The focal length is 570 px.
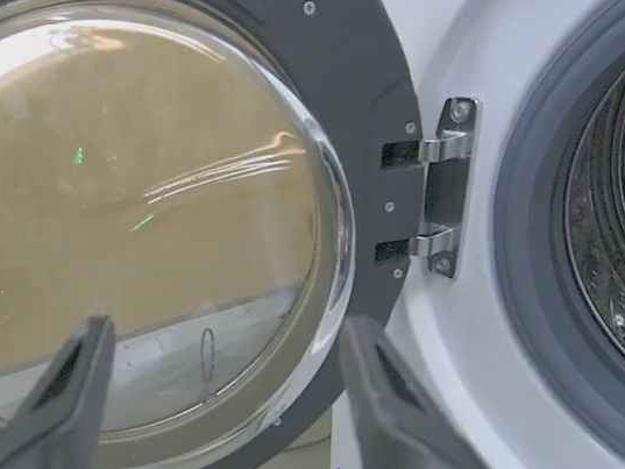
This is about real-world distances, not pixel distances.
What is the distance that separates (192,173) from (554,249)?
287 mm

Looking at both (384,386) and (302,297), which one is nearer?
(384,386)

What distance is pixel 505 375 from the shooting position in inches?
18.74

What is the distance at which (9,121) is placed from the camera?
29.5 centimetres

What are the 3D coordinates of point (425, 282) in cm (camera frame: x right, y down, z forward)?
(9.5, 4.2, 51.1)

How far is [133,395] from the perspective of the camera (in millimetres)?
349

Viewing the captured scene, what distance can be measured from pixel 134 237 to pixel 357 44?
187 mm

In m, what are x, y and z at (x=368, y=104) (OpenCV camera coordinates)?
(0.035, -0.086, 0.403)

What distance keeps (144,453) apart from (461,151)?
0.316 metres

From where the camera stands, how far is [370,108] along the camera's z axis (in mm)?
405

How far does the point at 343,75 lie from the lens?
38.8 cm

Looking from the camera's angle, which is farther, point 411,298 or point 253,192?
point 411,298

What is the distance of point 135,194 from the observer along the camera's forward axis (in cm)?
32.9

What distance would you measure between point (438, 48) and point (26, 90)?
0.947ft

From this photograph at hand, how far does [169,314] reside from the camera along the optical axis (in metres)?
0.350

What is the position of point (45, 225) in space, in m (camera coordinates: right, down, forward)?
(-0.153, -0.007, 0.312)

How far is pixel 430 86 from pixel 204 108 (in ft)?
0.655

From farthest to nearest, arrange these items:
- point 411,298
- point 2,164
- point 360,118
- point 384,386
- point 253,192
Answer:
point 411,298
point 360,118
point 253,192
point 2,164
point 384,386

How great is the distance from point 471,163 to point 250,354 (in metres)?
0.221

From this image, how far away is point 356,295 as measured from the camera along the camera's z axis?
442 mm

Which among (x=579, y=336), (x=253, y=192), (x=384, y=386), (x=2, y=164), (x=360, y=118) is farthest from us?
(x=579, y=336)

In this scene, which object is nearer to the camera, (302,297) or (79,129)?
(79,129)

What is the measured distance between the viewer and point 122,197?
32.7 cm
